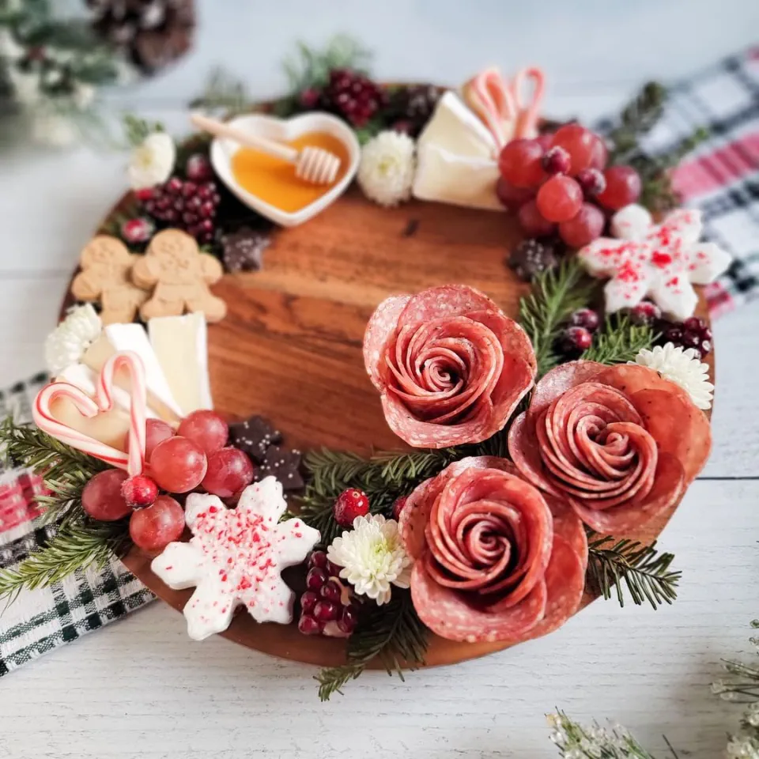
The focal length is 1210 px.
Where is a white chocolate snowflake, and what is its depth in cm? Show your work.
Position in the image: (236, 559)
Edges: (185, 616), (285, 504)
Size in pixels = √((285 - 185)² + (616 - 504)²) = 150 px
Actual size ≈ 6.6 cm
Depth = focal length × actual size / size in pixels = 1210 × 6.6 / 150 = 53.2 cm
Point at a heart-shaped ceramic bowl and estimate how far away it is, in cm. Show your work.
Position in the image: (284, 135)
Edges: (214, 165), (360, 152)
Size in pixels = √((360 - 214)² + (165 - 152)²) = 147 px
Actual size ≈ 7.9 cm
Depth = focal length × actual size / size in pixels = 1210 × 7.9 / 147 = 65.0 cm
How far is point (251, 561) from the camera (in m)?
0.526
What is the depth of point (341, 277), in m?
0.629
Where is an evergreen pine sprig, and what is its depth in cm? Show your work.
Position in the image: (554, 307)
Edges: (538, 378), (575, 258)
Size in pixels = √((575 - 538)² + (378 - 258)²) = 126 px
Actual size ≈ 6.1 cm
Depth = focal length × actual size / size in pixels = 1210 × 6.1 / 126 = 58.6 cm
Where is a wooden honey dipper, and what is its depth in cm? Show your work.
Position in the image: (302, 159)
Edges: (190, 116), (337, 173)
Size in pixels = √((337 - 190)² + (173 - 116)²) = 158 px
Actual size ≈ 8.4 cm
Depth = focal length × actual size / size in pixels = 1210 × 8.4 / 158 = 64.3 cm
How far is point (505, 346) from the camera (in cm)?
52.7
